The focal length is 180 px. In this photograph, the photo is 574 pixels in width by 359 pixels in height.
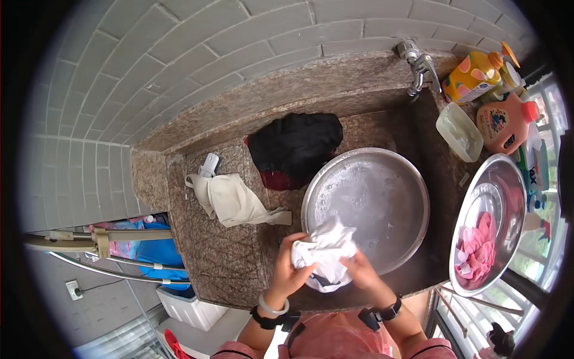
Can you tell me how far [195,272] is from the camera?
21.20 inches

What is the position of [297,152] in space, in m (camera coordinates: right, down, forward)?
(0.012, -0.071, 0.529)

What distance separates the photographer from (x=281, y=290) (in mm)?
300

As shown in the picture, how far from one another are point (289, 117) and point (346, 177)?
0.803 feet

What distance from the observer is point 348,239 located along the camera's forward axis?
345 mm

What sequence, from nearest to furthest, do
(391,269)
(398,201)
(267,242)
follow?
(391,269)
(398,201)
(267,242)

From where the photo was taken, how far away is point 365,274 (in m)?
0.32

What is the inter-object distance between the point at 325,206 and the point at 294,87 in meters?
0.36

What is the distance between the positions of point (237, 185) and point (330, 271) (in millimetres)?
370

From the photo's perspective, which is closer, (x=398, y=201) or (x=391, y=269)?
(x=391, y=269)

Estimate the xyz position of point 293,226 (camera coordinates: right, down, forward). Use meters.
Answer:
(-0.001, 0.175, 0.635)

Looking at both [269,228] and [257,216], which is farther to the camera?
[269,228]

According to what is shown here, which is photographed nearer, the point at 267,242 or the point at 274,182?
the point at 267,242

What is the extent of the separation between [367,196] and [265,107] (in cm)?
39.1

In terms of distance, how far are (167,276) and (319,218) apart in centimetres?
70.0

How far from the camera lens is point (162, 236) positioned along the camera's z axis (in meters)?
0.54

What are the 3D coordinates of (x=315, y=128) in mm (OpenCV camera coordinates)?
(59, -136, 501)

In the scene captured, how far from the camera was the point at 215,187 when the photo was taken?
20.25 inches

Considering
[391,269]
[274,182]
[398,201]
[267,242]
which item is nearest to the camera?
[391,269]

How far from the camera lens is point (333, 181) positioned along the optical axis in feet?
1.82

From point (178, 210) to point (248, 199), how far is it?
11.26 inches

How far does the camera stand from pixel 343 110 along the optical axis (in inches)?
20.74

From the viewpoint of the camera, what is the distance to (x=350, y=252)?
0.34 m
